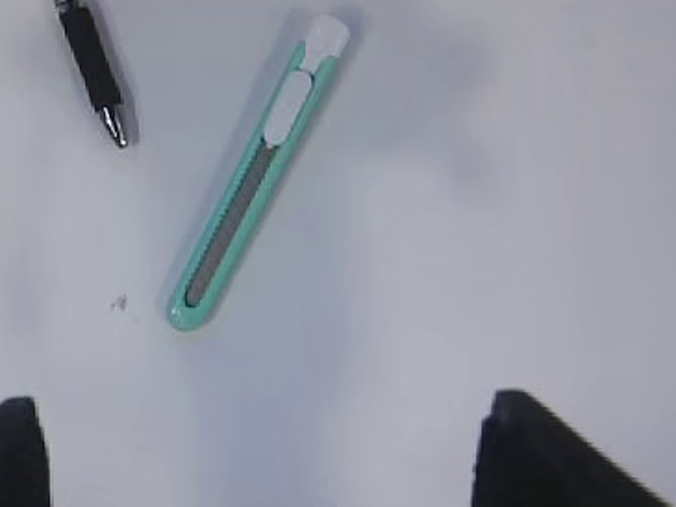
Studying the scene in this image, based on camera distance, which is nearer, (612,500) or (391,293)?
(612,500)

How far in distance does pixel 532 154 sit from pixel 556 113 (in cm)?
1.7

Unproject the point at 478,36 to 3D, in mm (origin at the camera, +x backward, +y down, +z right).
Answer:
(-332, -79, 50)

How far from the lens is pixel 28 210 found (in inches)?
13.64

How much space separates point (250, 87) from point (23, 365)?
0.461 ft

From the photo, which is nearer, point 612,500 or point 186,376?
point 612,500

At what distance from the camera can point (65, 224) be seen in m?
0.346

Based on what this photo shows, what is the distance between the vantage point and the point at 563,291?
0.335 metres

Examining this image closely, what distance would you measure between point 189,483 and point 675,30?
242mm

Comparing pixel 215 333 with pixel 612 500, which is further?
pixel 215 333

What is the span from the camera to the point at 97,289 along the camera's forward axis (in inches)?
13.65

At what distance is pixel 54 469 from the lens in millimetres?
352

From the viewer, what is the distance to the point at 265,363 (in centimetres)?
34.4

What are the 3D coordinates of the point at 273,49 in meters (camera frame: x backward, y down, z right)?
(-0.336, -0.076, -0.024)

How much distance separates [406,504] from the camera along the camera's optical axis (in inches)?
13.55

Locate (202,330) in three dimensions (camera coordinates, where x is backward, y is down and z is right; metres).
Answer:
(-0.345, 0.029, -0.052)

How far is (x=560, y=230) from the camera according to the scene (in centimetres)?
33.4

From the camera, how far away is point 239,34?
1.106 ft

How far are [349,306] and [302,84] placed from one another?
0.084 meters

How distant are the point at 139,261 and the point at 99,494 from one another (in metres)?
0.093

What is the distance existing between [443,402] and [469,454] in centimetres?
2.1
